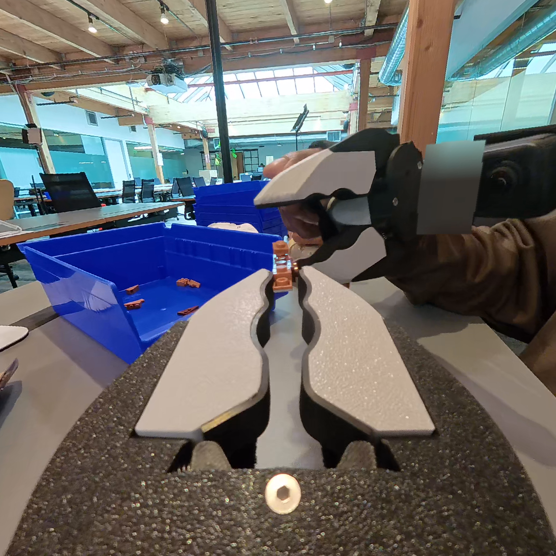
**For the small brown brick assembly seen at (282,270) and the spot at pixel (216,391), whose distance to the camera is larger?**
the small brown brick assembly seen at (282,270)

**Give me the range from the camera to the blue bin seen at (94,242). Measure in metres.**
0.468 m

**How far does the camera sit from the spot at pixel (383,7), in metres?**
4.682 m

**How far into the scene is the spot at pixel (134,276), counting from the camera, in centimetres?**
51.7 cm

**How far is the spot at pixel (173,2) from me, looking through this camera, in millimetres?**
4483 mm

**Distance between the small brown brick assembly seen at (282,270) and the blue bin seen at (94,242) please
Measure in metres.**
0.446 m

